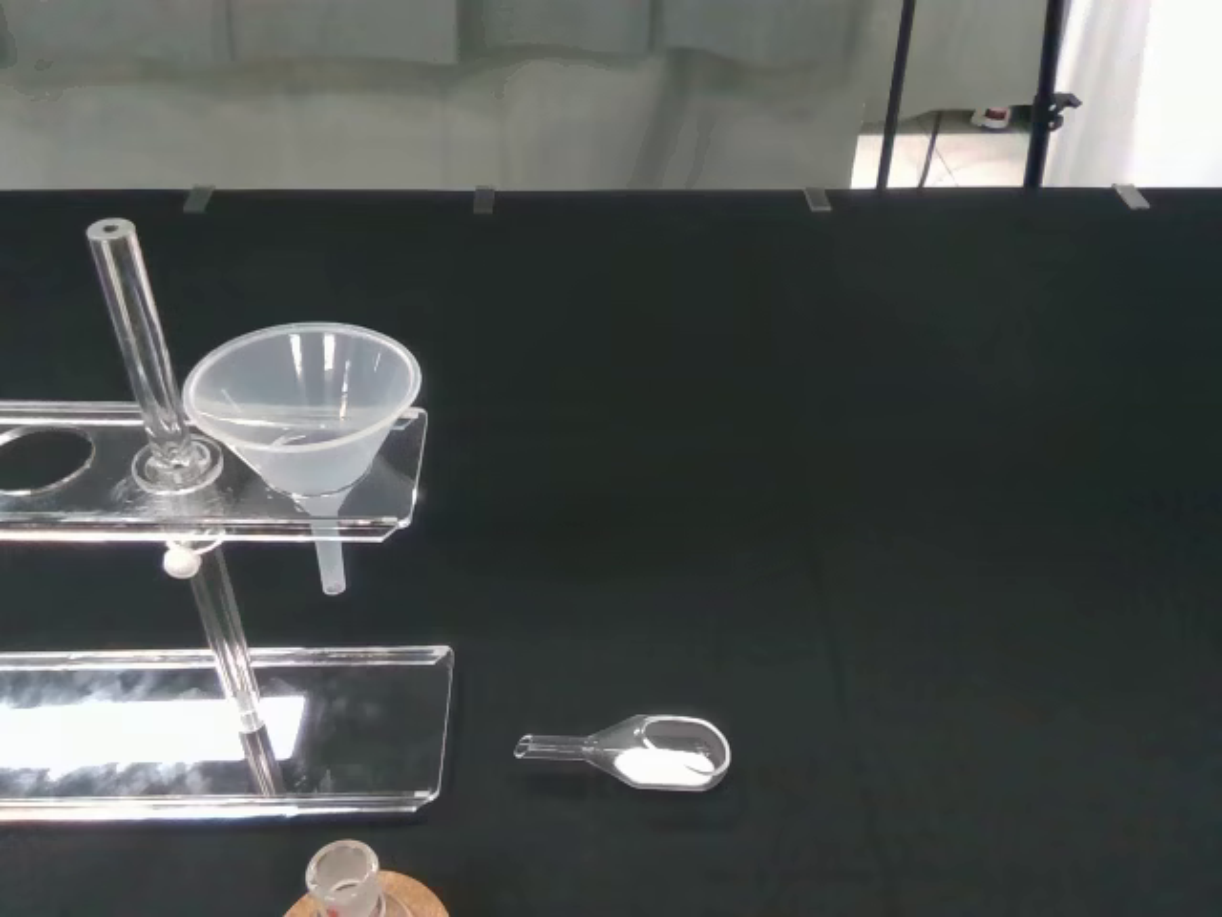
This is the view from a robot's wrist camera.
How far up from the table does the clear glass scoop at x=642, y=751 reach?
1.9cm
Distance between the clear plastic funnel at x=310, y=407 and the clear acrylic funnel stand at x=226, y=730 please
19.9cm
